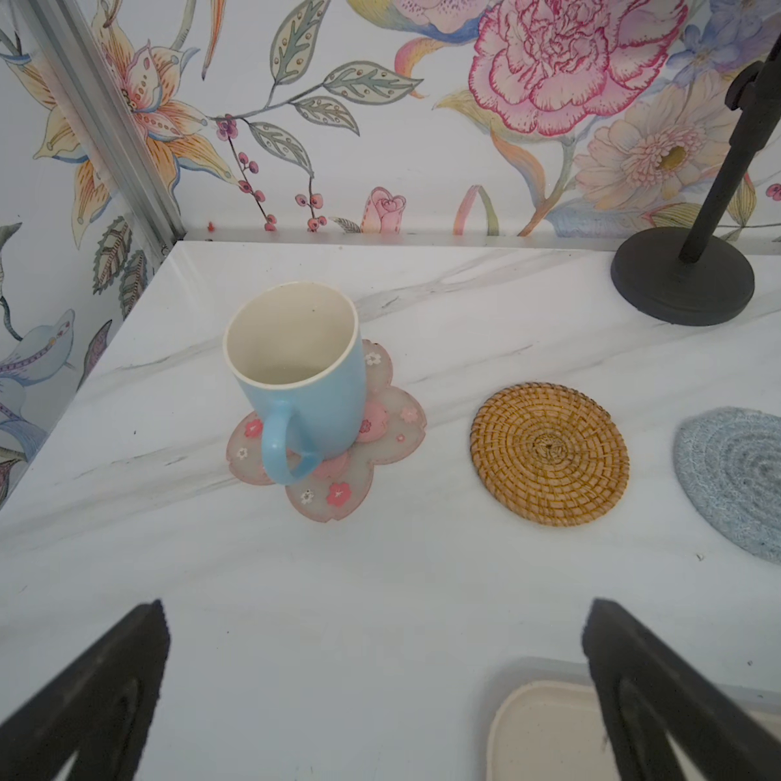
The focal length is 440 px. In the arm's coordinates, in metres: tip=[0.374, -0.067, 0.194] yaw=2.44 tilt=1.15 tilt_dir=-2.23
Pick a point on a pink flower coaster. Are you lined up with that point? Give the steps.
Pink flower coaster: pixel (328, 494)
Where the gripper would land, going straight down: (404, 709)
Offset right in the picture ≈ -0.047 m
Offset up in the picture ≈ 0.120 m
Picture right, in the arm's axes = (cos(yaw), sin(yaw)) = (cos(2.44), sin(2.44)) = (-0.764, 0.645)
Picture up, in the arm's axes = (-sin(yaw), cos(yaw)) = (-0.645, -0.764)
Move = offset right × picture right + offset up × picture up = -0.047 × (-0.764, 0.645) + 0.120 × (-0.645, -0.764) = (-0.041, -0.122) m
Goal = tip + move = (0.374, -0.067) + (-0.041, -0.122) = (0.333, -0.189) m
Distance to move = √((-0.041)² + (-0.122)²) = 0.129 m
Lined up (within 0.02 m)? 0.129 ≥ 0.02, so no
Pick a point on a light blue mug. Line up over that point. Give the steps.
Light blue mug: pixel (294, 334)
Where the gripper would land, going straight down: (404, 709)
Offset right in the picture ≈ -0.064 m
Offset up in the picture ≈ 0.201 m
Picture right, in the arm's axes = (cos(yaw), sin(yaw)) = (cos(2.44), sin(2.44)) = (-0.764, 0.645)
Picture up, in the arm's axes = (-sin(yaw), cos(yaw)) = (-0.645, -0.764)
Move = offset right × picture right + offset up × picture up = -0.064 × (-0.764, 0.645) + 0.201 × (-0.645, -0.764) = (-0.081, -0.195) m
Goal = tip + move = (0.374, -0.067) + (-0.081, -0.195) = (0.293, -0.262) m
Distance to move = √((-0.081)² + (-0.195)²) = 0.211 m
Lined up before moving (within 0.02 m)? 0.211 ≥ 0.02, so no
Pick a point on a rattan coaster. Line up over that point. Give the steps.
Rattan coaster: pixel (546, 440)
Where the gripper would land, going straight down: (404, 709)
Offset right in the picture ≈ 0.111 m
Offset up in the picture ≈ 0.147 m
Picture right, in the arm's axes = (cos(yaw), sin(yaw)) = (cos(2.44), sin(2.44)) = (-0.764, 0.645)
Picture up, in the arm's axes = (-sin(yaw), cos(yaw)) = (-0.645, -0.764)
Move = offset right × picture right + offset up × picture up = 0.111 × (-0.764, 0.645) + 0.147 × (-0.645, -0.764) = (-0.180, -0.041) m
Goal = tip + move = (0.374, -0.067) + (-0.180, -0.041) = (0.194, -0.108) m
Distance to move = √((-0.180)² + (-0.041)²) = 0.185 m
Lined up before moving (within 0.02 m)? 0.185 ≥ 0.02, so no
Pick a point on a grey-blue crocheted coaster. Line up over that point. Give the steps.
Grey-blue crocheted coaster: pixel (776, 489)
Where the gripper would land, going straight down: (404, 709)
Offset right in the picture ≈ 0.245 m
Offset up in the picture ≈ 0.104 m
Picture right, in the arm's axes = (cos(yaw), sin(yaw)) = (cos(2.44), sin(2.44)) = (-0.764, 0.645)
Picture up, in the arm's axes = (-sin(yaw), cos(yaw)) = (-0.645, -0.764)
Move = offset right × picture right + offset up × picture up = 0.245 × (-0.764, 0.645) + 0.104 × (-0.645, -0.764) = (-0.254, 0.079) m
Goal = tip + move = (0.374, -0.067) + (-0.254, 0.079) = (0.120, 0.012) m
Distance to move = √((-0.254)² + 0.079²) = 0.266 m
Lined up before moving (within 0.02 m)? 0.266 ≥ 0.02, so no
